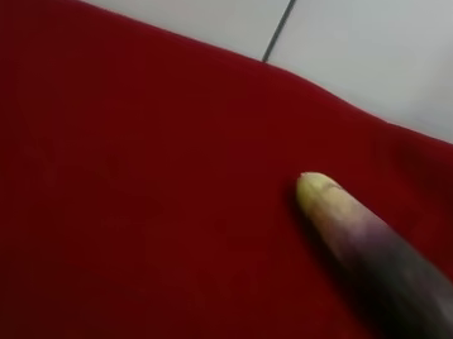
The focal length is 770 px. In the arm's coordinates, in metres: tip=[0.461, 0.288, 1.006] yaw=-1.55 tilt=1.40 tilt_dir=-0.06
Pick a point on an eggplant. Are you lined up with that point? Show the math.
Eggplant: at (397, 281)
Going straight down, the gripper lands: below the image
Offset right in the image: about 0.180 m
Offset up in the image: about 0.213 m
Image right, in the arm's axes = (cos(yaw), sin(yaw)) = (cos(-1.55), sin(-1.55)) = (0.021, -1.000)
Image up, in the arm's axes = (-sin(yaw), cos(yaw)) = (1.000, 0.021)
Move = offset right * image right + offset up * image up = 0.180 * (0.021, -1.000) + 0.213 * (1.000, 0.021) = (0.217, -0.176) m
Goal = tip + move = (0.461, 0.288) + (0.217, -0.176) = (0.678, 0.112) m
Length of the move = sqrt(0.217^2 + (-0.176)^2) = 0.279 m
Lined up (within 0.02 m)? 0.279 >= 0.02, so no
